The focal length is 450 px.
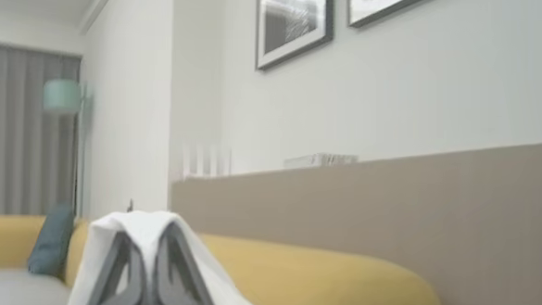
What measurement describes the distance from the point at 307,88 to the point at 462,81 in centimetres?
59.3

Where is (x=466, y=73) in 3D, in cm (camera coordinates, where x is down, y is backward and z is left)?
(-18.9, -128.9, -46.4)

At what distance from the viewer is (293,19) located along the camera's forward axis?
6.015 feet

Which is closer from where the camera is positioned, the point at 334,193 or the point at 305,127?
the point at 334,193

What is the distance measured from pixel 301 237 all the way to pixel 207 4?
143.6 cm

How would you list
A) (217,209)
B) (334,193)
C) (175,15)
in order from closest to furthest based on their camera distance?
(334,193)
(217,209)
(175,15)

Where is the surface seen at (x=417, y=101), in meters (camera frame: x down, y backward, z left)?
(-0.134, -1.392, -0.382)

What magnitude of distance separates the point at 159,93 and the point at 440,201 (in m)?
1.555

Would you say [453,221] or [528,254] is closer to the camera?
[528,254]

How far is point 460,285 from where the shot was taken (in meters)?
0.942

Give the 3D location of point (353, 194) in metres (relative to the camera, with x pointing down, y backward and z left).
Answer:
(0.103, -1.174, -0.190)

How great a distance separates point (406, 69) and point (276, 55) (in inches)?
23.79

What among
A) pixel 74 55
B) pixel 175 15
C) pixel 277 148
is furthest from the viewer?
pixel 74 55

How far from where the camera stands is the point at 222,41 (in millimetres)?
2313

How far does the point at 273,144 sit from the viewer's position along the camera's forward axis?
6.236 ft

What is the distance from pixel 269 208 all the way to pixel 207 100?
0.950m

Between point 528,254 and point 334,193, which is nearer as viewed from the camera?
point 528,254

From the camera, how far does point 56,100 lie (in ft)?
10.222

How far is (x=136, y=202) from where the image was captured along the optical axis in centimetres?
234.5

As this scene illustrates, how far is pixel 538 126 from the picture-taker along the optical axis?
113.8cm

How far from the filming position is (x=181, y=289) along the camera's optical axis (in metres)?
0.086

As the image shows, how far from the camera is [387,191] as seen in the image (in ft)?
3.587

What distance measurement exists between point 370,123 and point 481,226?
639mm
